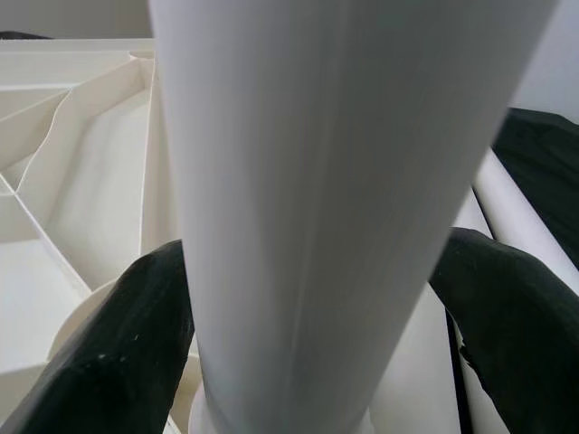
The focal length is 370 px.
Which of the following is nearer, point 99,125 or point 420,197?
point 420,197

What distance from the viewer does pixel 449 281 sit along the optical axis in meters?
0.078

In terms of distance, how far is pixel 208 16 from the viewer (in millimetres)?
38

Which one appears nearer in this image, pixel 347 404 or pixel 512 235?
pixel 347 404

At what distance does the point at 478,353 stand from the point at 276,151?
5.7 cm

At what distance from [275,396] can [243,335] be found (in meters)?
0.012

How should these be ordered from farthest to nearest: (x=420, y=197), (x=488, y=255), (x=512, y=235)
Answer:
1. (x=512, y=235)
2. (x=488, y=255)
3. (x=420, y=197)

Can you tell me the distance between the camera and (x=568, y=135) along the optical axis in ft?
1.137

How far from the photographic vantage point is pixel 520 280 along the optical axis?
0.066 m

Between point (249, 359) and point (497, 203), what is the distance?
7.96 inches

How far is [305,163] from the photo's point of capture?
0.140ft

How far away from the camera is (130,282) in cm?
6.5

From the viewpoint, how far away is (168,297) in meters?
0.066

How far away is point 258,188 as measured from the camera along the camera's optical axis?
0.046m

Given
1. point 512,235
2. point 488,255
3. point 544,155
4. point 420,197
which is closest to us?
point 420,197

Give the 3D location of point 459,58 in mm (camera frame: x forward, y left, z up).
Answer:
(38, -18, 16)

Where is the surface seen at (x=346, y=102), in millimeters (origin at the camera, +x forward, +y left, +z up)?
(39, -6, 12)

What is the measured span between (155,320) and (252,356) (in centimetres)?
1.8

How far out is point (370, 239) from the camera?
0.049 meters

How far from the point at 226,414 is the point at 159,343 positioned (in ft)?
0.070

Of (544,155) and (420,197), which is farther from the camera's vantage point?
(544,155)

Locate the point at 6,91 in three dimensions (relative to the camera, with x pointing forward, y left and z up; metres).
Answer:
(0.297, 0.231, 0.099)

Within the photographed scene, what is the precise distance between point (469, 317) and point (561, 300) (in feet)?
0.054
